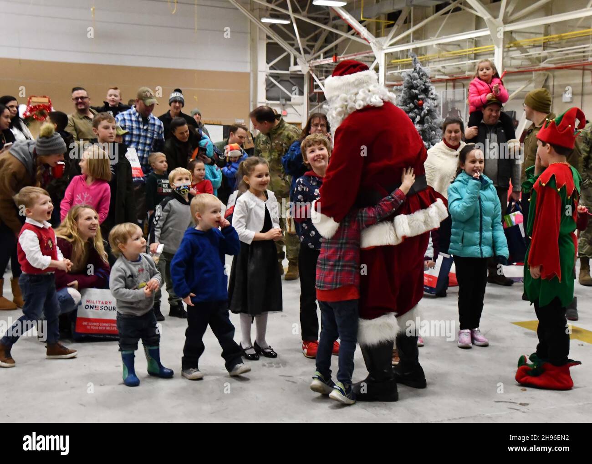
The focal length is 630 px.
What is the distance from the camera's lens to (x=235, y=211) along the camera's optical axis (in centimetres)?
405

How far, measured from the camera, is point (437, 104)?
650 cm

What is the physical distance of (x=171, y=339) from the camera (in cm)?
454

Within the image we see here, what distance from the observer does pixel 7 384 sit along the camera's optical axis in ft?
11.8

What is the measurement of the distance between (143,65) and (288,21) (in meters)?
4.17

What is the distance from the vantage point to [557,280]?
3428 millimetres

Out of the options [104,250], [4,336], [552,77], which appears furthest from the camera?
[552,77]

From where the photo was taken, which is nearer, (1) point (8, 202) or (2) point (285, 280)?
(1) point (8, 202)

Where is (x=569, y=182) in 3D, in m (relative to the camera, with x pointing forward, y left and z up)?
(3.47, -1.50, 0.27)

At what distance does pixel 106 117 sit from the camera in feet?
16.3

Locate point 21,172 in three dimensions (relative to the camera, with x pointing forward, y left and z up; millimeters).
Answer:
(5023, 2190, 477)

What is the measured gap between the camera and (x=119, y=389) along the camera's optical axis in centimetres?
351

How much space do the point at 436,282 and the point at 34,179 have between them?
11.9 feet

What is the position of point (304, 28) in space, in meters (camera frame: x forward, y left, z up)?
(20.34, -0.27, 6.56)

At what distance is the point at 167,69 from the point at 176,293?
14923mm

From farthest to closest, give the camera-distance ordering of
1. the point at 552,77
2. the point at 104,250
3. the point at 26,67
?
the point at 26,67 → the point at 552,77 → the point at 104,250

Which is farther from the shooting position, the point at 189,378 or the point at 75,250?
the point at 75,250

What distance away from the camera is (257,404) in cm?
329

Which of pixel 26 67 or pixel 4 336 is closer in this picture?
pixel 4 336

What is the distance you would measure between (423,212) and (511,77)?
1235 cm

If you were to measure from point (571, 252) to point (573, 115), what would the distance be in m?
0.75

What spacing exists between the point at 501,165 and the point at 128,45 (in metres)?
13.2
